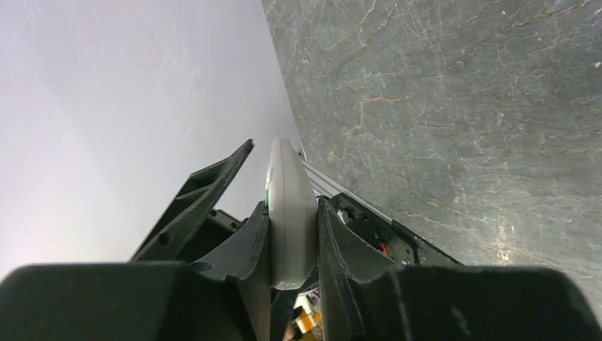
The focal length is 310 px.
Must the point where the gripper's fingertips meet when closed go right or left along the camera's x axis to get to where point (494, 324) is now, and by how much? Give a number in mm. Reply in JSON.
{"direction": "right", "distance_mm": 21}

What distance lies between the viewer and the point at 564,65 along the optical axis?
181 mm

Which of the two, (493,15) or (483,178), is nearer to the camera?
(493,15)

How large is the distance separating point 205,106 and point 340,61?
0.343 meters

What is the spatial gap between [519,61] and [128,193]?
67.1 cm

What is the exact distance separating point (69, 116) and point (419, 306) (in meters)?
0.683

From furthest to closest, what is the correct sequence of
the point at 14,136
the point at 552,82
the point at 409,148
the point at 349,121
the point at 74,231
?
the point at 74,231, the point at 14,136, the point at 349,121, the point at 409,148, the point at 552,82

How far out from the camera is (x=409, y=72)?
298mm

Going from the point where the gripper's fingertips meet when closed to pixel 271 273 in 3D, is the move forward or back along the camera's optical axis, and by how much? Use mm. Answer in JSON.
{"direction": "back", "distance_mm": 27}

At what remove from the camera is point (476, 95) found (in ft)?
0.792

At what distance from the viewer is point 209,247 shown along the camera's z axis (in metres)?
0.248

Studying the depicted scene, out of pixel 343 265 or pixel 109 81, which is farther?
pixel 109 81

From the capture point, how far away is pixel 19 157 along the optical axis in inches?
21.34

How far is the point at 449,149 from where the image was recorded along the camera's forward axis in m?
0.291

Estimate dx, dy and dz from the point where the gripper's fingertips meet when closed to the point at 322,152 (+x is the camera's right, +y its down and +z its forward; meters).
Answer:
(0.046, -0.053, 0.438)

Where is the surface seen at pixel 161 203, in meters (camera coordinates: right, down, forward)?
(-0.301, 0.071, 0.666)

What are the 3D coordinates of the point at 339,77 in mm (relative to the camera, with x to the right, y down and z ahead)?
(55, -128, 421)

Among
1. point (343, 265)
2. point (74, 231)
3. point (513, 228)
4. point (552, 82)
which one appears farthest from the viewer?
point (74, 231)

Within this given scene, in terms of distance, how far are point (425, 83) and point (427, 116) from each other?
1.30 inches

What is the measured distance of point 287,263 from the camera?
12.3cm

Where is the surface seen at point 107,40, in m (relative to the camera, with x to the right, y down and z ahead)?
(-0.340, -0.232, 0.538)

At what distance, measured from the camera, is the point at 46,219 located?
58.9 centimetres

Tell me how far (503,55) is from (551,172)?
88 millimetres

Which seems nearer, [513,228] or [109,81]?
[513,228]

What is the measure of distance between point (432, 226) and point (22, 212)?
709 millimetres

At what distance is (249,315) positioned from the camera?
2.80 inches

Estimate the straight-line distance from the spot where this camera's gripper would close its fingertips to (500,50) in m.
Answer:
0.184
